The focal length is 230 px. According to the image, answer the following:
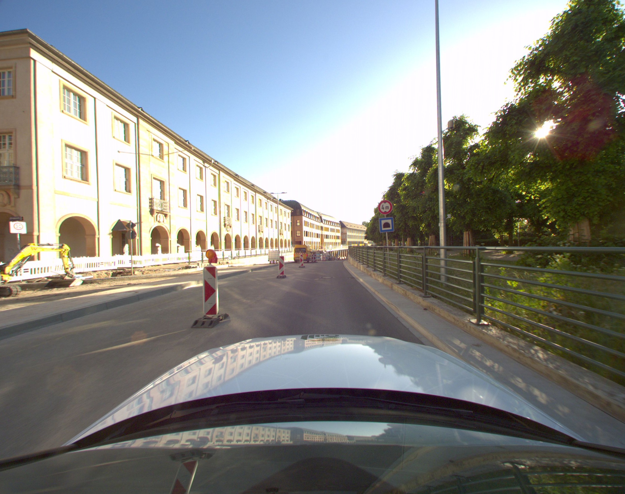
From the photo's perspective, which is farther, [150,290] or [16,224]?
[16,224]

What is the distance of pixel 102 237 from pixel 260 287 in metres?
15.2

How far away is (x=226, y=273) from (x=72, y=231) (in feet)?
45.1

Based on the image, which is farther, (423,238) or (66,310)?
(423,238)

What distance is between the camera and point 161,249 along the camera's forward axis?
23.4 m

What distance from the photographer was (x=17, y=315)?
5.06m

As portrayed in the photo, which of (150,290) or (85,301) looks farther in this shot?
(150,290)

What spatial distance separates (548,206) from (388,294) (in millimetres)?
8162

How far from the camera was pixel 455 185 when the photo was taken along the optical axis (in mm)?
14740

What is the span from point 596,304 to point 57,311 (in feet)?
34.2

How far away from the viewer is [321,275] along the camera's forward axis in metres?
13.7

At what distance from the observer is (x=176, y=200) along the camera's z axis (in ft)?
82.1

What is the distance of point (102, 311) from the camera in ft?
18.9

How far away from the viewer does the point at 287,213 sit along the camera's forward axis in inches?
2760

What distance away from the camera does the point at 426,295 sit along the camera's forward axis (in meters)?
5.80

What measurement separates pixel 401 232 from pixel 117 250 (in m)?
30.4

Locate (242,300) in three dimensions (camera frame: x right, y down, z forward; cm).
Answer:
(-224, 164, 705)

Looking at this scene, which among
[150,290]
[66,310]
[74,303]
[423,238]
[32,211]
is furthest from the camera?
[423,238]

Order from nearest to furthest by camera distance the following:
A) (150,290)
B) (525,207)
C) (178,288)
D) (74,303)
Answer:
1. (74,303)
2. (150,290)
3. (178,288)
4. (525,207)

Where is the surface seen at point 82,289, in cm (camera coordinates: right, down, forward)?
(-1018, 189, 1015)

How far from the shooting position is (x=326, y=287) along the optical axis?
30.6ft

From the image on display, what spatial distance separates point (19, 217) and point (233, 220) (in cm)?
2530

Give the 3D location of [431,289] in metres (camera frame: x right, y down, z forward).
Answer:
(3.04, 1.15, 6.19)
